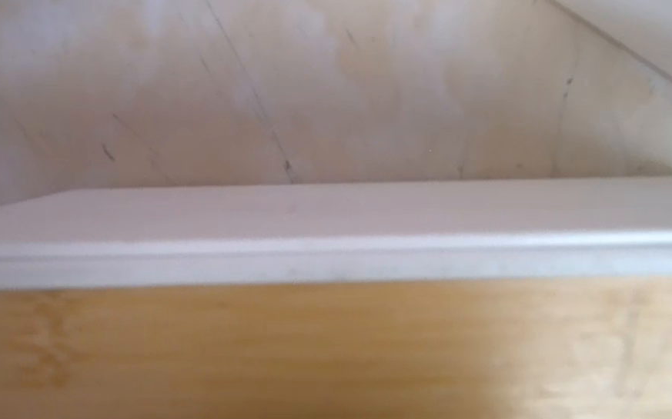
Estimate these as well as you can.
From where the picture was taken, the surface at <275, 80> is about 11.9 cm away.
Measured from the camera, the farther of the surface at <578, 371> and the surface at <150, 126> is the surface at <150, 126>.
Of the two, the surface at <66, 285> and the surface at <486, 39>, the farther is the surface at <486, 39>.
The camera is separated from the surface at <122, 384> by 6.9 cm.
